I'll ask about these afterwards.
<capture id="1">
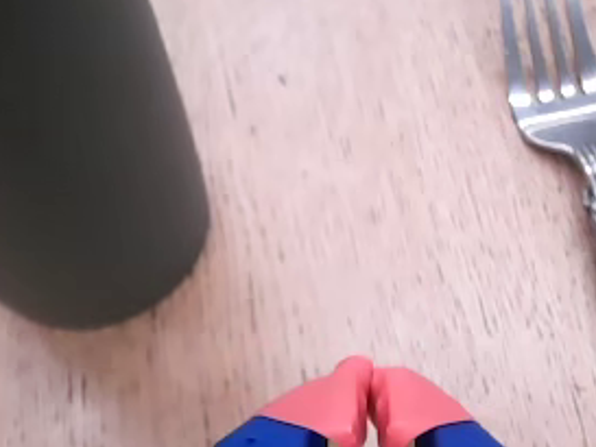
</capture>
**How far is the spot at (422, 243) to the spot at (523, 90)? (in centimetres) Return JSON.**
{"result_cm": 4.9}

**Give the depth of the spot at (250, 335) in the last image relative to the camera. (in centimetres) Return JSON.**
{"result_cm": 28.8}

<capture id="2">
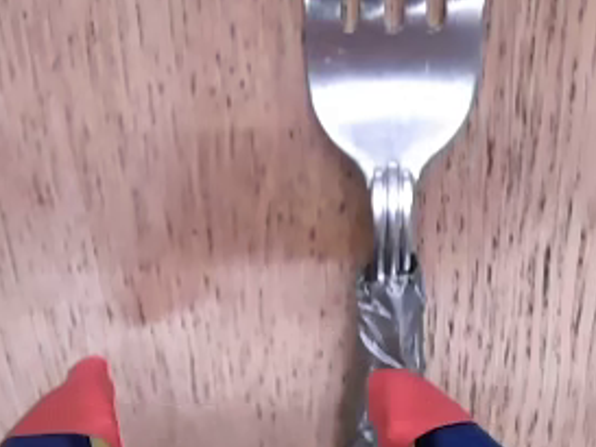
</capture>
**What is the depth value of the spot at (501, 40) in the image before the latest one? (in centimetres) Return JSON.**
{"result_cm": 33.9}

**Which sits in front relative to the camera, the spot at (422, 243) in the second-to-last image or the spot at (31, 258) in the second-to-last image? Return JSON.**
{"result": "spot at (31, 258) in the second-to-last image"}

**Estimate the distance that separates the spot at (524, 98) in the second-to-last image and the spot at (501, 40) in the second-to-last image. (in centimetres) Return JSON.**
{"result_cm": 2.4}

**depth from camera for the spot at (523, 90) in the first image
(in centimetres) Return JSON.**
{"result_cm": 32.3}

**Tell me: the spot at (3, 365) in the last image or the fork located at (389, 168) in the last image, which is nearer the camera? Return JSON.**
{"result": "fork located at (389, 168) in the last image"}

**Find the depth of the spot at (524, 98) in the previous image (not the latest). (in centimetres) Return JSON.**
{"result_cm": 32.1}

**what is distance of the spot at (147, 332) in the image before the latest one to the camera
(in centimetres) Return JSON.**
{"result_cm": 29.1}

